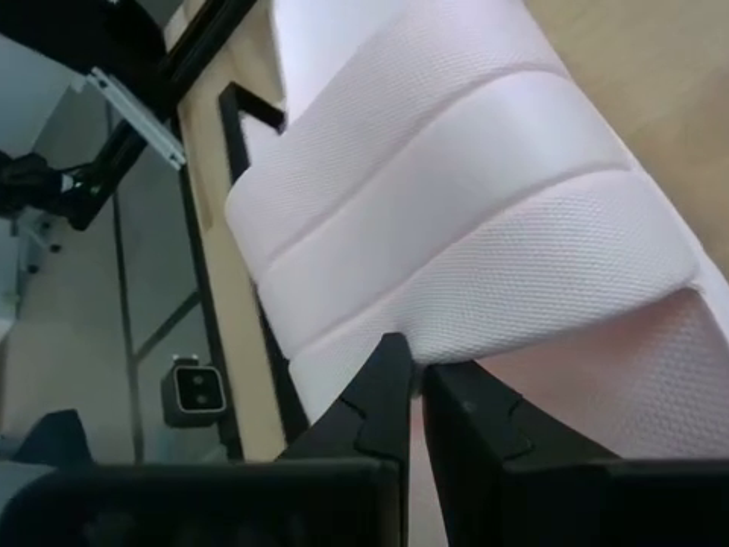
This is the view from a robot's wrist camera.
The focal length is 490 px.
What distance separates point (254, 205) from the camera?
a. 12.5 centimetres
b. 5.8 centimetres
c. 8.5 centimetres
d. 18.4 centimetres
a.

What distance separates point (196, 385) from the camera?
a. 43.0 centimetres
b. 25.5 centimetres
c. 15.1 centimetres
a.

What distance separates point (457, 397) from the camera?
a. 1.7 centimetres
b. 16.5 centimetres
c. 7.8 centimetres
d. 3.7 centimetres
c.

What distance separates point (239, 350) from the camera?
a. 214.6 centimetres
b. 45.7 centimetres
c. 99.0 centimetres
b.

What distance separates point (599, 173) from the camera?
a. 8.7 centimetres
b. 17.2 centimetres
a.

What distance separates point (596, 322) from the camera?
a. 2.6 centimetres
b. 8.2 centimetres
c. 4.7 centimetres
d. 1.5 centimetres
b.

